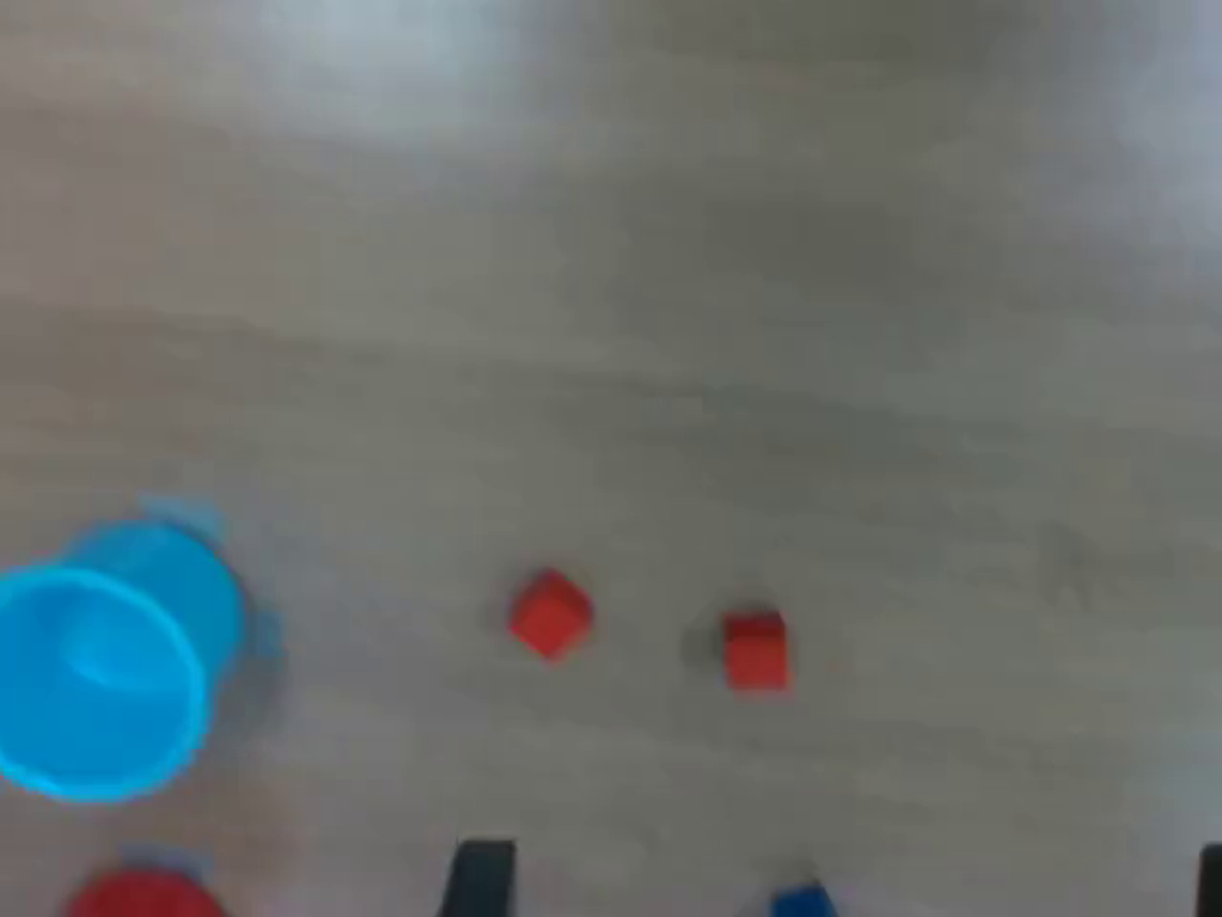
In reality, the red cube seen at (554, 612) is 32 mm wide.
Looking through the camera, the red cube seen at (554, 612) is about 483 mm away.
The blue bin seen at (121, 635) sits 511 mm from the camera.
